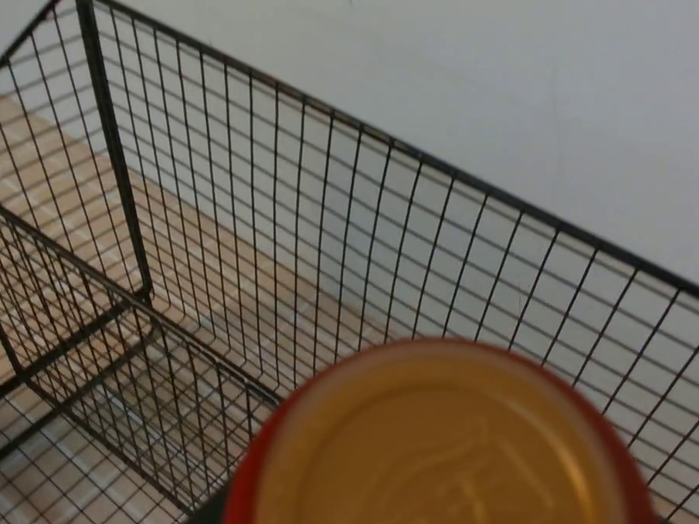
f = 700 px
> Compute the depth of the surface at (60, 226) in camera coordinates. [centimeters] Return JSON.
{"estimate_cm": 56.7}
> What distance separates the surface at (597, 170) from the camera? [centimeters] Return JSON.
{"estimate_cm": 32.4}
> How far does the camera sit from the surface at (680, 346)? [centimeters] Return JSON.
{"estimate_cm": 34.7}
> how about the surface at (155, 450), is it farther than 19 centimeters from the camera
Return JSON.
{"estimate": true}
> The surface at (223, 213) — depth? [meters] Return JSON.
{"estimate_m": 0.567}
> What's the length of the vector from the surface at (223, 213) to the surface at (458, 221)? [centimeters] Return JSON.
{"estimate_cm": 23.6}
